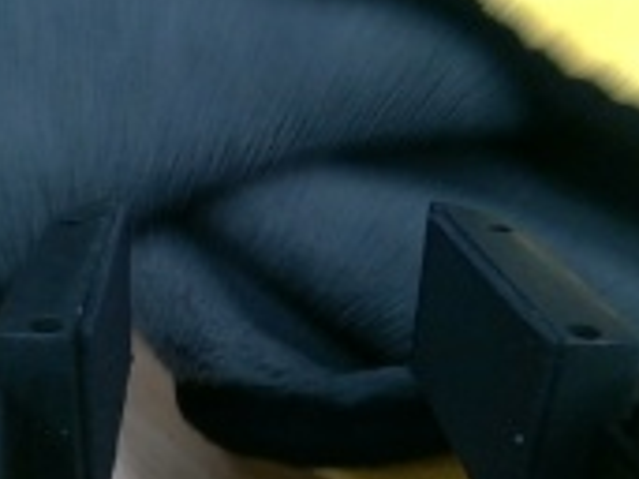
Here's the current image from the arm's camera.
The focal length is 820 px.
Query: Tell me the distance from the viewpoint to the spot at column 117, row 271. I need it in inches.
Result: 3.6 inches.
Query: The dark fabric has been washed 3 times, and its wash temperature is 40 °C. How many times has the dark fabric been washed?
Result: 3 times
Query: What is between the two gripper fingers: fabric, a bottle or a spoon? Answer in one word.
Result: Fabric
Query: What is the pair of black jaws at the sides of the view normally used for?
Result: They are used to grip and hold objects.
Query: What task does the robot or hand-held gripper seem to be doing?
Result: Picking up or handling fabric
